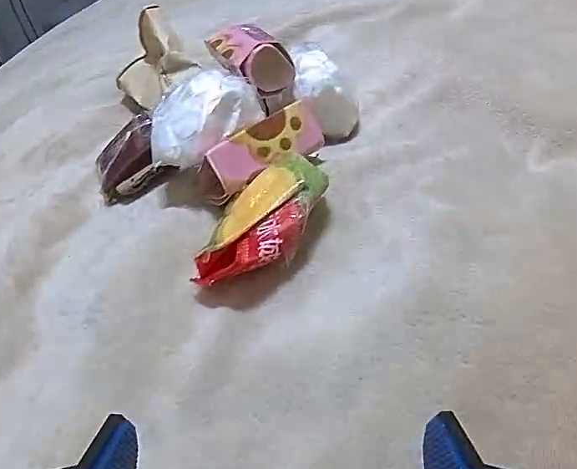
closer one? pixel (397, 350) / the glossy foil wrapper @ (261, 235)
pixel (397, 350)
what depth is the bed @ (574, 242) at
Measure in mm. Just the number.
192
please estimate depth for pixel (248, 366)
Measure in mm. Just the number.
191
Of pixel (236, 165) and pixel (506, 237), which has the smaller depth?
pixel (506, 237)
